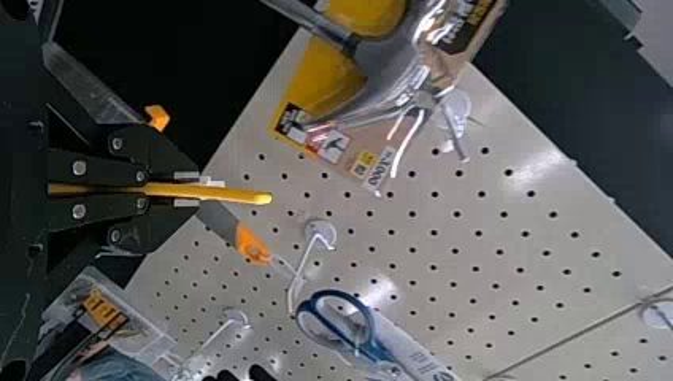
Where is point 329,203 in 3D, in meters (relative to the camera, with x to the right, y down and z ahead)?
(-0.008, 0.015, 0.344)

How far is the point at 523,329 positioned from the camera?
0.359 meters

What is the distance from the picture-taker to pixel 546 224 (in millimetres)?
309

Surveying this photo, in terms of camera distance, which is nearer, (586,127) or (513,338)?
(586,127)

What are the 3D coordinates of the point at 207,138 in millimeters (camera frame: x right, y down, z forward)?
(-151, -59, 399)

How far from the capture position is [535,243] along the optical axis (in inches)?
12.53

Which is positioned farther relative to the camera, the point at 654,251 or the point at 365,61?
the point at 654,251

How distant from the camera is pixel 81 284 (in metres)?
0.327

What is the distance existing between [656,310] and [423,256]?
0.217 meters

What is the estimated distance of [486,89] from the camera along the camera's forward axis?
0.275 metres

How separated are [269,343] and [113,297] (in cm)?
20.0

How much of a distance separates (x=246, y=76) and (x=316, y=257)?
20.7cm

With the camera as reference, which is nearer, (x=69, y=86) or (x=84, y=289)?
(x=69, y=86)

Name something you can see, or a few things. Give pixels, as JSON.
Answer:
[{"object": "yellow handle", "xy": [238, 194]}]

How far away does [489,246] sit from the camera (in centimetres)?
32.9

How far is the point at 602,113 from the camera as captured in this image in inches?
11.63

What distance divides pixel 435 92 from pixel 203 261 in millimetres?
332

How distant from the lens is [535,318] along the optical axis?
1.151 ft
